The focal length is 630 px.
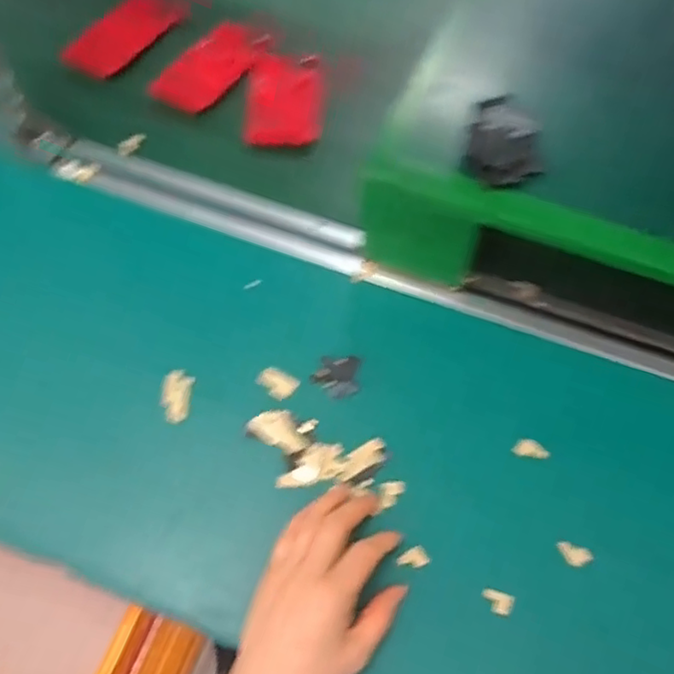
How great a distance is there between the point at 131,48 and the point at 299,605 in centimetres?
56.7

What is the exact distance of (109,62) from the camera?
649 millimetres

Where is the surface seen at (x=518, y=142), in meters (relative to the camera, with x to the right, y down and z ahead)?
(0.122, -0.127, 0.432)

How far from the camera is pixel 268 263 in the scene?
37.89 inches

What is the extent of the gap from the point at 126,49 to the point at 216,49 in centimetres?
9.2

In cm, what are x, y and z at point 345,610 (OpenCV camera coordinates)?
(0.5, 16.7, 36.7)

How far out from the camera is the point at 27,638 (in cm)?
101.9

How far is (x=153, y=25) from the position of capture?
683 millimetres

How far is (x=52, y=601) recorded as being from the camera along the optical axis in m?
1.068

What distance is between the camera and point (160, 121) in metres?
0.616

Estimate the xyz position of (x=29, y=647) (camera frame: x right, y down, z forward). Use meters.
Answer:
(-0.506, 0.516, 1.006)

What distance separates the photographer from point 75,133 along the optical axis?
2.084 ft

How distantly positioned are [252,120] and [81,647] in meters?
0.904

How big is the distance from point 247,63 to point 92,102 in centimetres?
15.5

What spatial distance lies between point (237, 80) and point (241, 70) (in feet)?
0.039

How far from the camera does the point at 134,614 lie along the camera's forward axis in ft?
2.354

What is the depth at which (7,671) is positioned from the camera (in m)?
0.969
